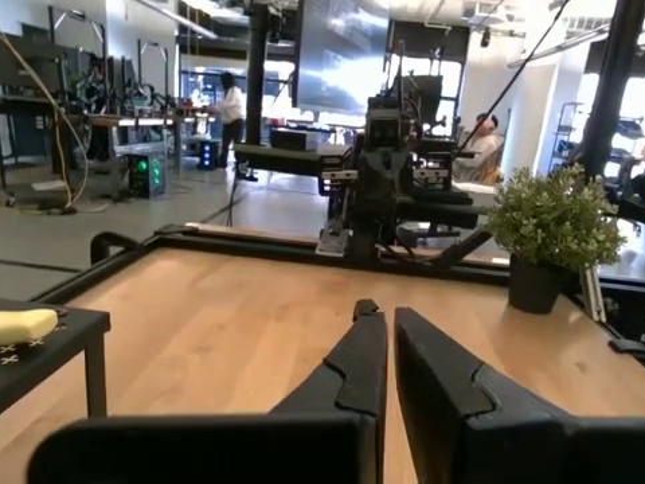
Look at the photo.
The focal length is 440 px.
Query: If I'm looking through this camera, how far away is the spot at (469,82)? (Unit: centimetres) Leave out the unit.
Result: 520.5
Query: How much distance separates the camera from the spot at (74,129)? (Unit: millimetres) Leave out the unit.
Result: 4604
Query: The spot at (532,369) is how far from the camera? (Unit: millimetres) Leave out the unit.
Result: 486
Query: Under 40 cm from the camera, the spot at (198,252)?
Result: nope
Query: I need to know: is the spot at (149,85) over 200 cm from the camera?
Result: yep
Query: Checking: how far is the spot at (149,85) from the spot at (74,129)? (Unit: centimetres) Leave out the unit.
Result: 114.4
